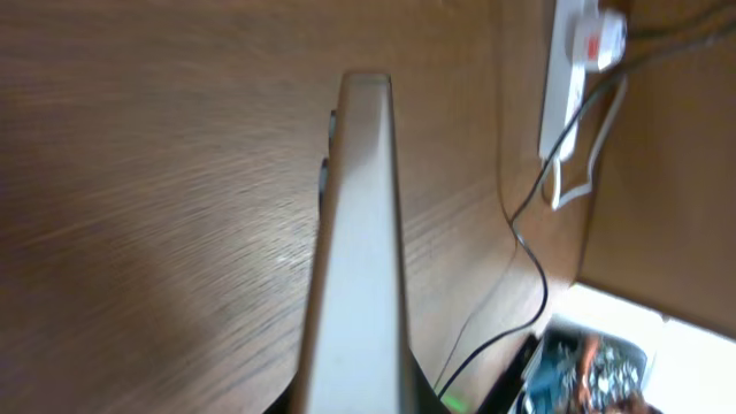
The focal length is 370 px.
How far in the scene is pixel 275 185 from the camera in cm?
17.1

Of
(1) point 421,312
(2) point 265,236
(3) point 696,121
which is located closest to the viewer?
(2) point 265,236

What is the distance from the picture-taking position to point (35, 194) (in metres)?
0.11

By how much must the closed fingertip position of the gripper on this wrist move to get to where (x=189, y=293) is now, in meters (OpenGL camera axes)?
(-0.072, -0.001, -0.056)

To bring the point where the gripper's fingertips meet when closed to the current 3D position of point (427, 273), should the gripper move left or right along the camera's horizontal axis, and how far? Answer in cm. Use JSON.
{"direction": "right", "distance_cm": 4.7}

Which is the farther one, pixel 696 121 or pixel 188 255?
pixel 696 121

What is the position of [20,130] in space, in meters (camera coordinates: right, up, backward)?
(-0.097, 0.022, -0.103)

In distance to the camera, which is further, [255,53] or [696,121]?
[696,121]

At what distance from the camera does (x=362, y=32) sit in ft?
0.63

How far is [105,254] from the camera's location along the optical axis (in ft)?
0.41

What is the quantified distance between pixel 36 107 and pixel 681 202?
891 mm

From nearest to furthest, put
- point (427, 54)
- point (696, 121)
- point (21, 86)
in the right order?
point (21, 86)
point (427, 54)
point (696, 121)

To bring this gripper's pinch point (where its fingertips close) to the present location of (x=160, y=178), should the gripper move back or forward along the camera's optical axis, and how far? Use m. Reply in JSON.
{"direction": "forward", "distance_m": 0.038}

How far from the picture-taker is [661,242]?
728 millimetres

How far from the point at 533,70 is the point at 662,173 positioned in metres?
0.51

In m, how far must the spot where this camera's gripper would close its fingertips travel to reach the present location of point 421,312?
0.22

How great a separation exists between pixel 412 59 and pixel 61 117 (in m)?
0.18

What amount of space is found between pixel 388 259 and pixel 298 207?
0.388 feet

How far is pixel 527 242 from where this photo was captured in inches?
18.80

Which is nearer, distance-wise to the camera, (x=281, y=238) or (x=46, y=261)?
(x=46, y=261)

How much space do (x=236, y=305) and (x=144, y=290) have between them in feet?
0.14

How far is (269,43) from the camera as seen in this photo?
0.15m

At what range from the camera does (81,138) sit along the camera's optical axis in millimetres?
114

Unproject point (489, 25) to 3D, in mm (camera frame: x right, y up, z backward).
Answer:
(93, 141, -287)

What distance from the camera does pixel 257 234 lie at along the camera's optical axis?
0.17 m

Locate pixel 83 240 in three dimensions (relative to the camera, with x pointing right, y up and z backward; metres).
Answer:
(-0.093, -0.011, -0.120)

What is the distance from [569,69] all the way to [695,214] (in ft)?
1.67
